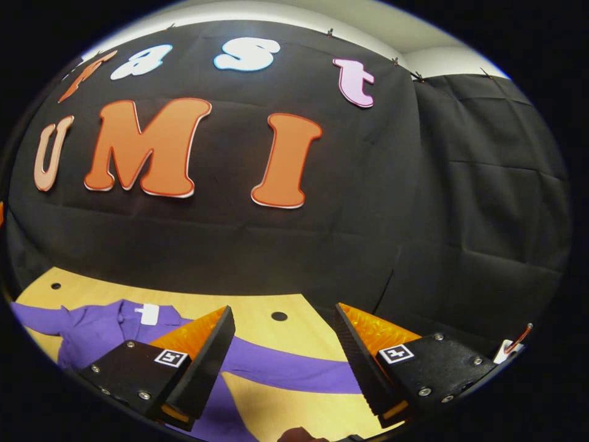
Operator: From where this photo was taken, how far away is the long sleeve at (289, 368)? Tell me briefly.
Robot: The depth of the long sleeve at (289, 368) is 31.7 centimeters.
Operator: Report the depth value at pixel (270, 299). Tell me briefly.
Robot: From the lens, pixel (270, 299) is about 63.5 centimeters away.
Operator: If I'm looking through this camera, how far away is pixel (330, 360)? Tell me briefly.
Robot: Pixel (330, 360) is at a depth of 35.6 centimeters.
